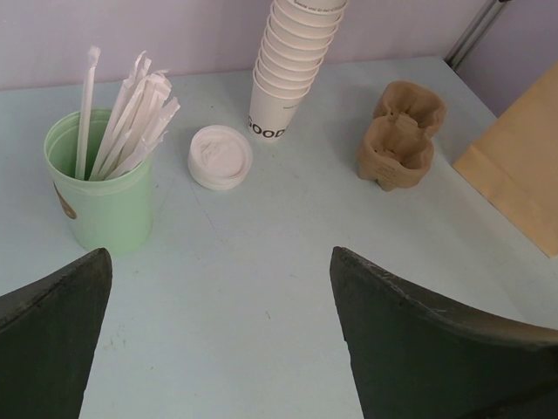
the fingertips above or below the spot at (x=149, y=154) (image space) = below
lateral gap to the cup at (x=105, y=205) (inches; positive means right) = -4.8
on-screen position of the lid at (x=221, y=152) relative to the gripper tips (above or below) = above
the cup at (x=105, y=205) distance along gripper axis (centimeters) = 17.1
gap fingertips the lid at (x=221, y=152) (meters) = 0.418
